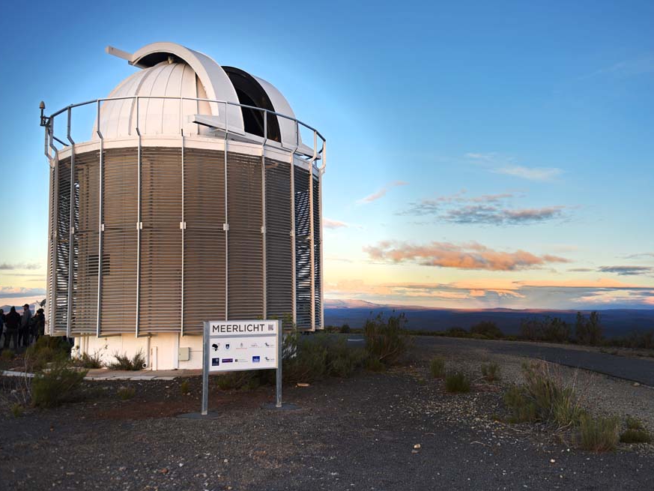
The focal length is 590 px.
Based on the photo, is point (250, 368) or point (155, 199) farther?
point (155, 199)

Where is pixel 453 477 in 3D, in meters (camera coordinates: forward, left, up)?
(5.44, -1.18, -2.15)

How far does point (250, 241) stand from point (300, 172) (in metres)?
2.41

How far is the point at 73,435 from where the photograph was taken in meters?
7.01

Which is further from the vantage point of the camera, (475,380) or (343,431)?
(475,380)

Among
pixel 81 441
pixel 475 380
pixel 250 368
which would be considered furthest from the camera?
pixel 475 380

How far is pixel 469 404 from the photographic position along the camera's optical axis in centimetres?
891

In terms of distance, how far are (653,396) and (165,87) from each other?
12.2m

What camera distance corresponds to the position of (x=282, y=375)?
10.7m

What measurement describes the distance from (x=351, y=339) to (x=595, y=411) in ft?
43.8

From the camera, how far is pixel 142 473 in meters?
5.50

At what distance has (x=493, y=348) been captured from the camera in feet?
60.5

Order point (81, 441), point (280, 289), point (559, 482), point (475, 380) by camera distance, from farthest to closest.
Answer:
point (280, 289) > point (475, 380) > point (81, 441) > point (559, 482)

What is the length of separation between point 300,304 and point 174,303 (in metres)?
3.12

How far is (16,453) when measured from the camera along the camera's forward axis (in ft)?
20.4

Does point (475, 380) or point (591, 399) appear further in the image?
point (475, 380)

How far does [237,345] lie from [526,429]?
13.9ft

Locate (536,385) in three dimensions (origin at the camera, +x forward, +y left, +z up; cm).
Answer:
(793, -285, -190)

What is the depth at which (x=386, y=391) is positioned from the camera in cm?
1009

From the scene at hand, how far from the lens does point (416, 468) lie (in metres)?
5.70

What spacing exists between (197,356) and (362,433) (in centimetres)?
653

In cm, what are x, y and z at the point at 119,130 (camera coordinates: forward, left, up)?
(1373, 484, 269)

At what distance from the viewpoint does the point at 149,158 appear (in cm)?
1265
